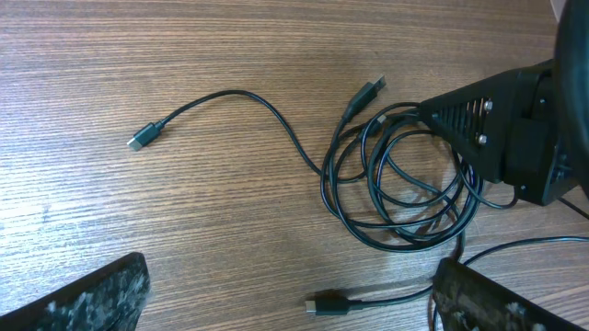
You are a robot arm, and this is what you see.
> How far would the fingers have to move in a straight line to touch the smaller connector seen at <148, 133>?
A. 16.4 cm
B. 3.5 cm
C. 7.6 cm
A
